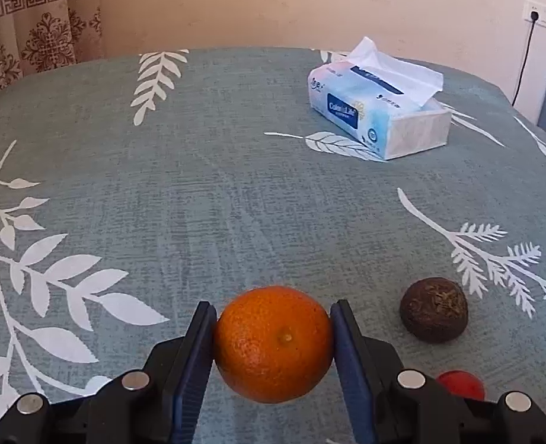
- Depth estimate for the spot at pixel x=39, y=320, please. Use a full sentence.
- From the lens, the spot at pixel x=39, y=320 is about 0.173 metres away.
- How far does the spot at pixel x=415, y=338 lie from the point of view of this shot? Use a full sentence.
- Looking through the camera, the spot at pixel x=415, y=338 is about 0.183 metres away.
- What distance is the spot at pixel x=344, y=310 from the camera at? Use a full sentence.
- The image puts the spot at pixel x=344, y=310 at a depth of 0.113 metres.
